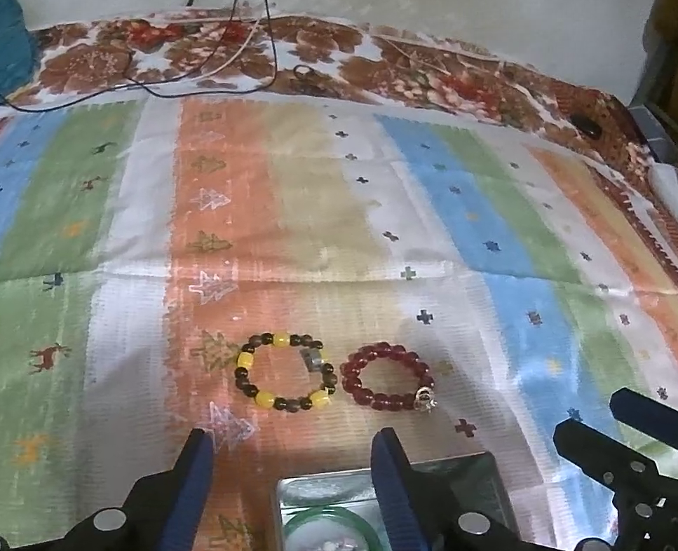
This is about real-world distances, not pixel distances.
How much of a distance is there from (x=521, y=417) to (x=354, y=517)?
0.180 meters

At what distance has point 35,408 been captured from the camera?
0.242 metres

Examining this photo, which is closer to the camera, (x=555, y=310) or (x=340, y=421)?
(x=340, y=421)

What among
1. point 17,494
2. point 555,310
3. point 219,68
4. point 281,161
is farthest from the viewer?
point 219,68

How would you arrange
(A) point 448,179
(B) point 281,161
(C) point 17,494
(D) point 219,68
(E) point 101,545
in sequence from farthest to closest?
1. (D) point 219,68
2. (A) point 448,179
3. (B) point 281,161
4. (C) point 17,494
5. (E) point 101,545

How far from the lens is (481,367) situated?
1.214ft

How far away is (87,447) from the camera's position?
0.233 meters

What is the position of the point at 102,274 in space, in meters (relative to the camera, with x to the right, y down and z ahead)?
(-0.206, -0.006, 0.338)

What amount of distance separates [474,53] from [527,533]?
1.072 metres

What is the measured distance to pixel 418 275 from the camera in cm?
43.2

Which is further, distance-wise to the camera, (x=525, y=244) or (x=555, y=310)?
(x=525, y=244)

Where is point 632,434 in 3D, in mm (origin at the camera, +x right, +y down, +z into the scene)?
(317, 152, 356)

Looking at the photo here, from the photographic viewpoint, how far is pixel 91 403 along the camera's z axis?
0.258m

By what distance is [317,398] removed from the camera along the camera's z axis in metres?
0.310

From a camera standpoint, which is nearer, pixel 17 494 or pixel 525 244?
pixel 17 494

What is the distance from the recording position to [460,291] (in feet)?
1.408

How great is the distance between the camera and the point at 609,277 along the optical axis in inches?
21.72

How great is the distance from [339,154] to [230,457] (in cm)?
42.9

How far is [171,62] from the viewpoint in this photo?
2.282 feet

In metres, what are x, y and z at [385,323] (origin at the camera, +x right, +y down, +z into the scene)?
(0.042, 0.042, 0.380)

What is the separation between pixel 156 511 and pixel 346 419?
0.793ft

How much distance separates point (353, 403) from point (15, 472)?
255mm

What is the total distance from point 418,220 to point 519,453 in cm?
28.9
